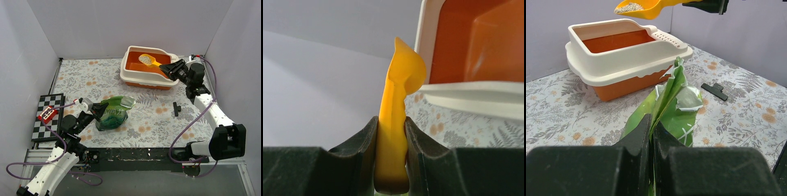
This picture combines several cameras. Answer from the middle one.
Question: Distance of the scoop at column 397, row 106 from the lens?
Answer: 5.6 in

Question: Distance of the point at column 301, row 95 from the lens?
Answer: 31.5 in

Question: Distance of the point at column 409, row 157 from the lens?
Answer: 3.7 in

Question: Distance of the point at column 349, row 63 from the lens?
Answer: 35.5 in

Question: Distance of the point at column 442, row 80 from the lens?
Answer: 17.0 in

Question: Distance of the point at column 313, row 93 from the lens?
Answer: 32.4 in

